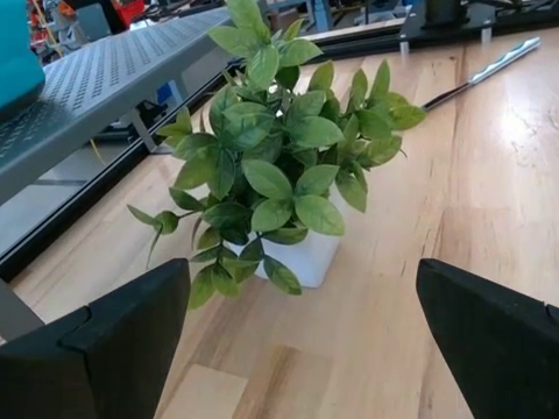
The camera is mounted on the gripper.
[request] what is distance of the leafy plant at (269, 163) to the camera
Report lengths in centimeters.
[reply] 17.2
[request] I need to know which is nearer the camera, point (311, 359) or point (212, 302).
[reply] point (311, 359)
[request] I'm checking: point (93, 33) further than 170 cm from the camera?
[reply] Yes
